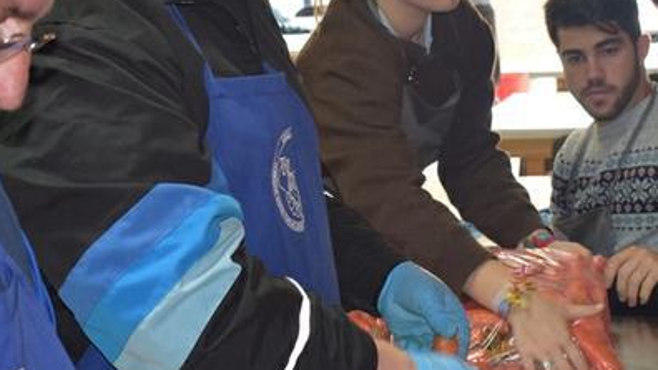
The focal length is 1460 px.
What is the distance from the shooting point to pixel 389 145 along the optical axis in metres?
2.86

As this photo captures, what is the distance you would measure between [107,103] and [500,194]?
65.0 inches

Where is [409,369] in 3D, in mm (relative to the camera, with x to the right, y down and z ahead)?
(100, 230, 1808)

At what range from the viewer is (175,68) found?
5.54 feet

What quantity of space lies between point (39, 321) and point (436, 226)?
1374mm

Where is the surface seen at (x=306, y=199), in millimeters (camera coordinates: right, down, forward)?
(-30, 20, 1943)

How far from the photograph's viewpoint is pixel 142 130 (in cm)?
156

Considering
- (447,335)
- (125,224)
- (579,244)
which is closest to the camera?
(125,224)

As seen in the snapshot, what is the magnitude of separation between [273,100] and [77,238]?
16.5 inches

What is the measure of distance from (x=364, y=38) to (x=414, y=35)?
161 mm

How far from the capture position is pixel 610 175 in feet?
10.3

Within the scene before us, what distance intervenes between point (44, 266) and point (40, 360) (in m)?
0.23

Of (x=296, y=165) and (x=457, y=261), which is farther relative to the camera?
(x=457, y=261)

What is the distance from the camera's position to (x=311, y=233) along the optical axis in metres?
1.95

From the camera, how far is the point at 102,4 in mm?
1668

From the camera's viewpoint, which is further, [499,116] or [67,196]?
[499,116]

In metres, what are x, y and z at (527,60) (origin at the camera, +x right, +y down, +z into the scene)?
(1.60, -1.00, 11.78)

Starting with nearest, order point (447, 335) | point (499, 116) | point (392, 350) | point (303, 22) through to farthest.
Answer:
1. point (392, 350)
2. point (447, 335)
3. point (499, 116)
4. point (303, 22)

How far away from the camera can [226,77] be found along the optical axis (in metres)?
1.80

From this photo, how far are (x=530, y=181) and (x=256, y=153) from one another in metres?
2.96

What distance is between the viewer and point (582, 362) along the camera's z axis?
2.23 meters

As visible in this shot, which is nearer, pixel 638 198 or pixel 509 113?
pixel 638 198

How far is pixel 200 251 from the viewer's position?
60.5 inches
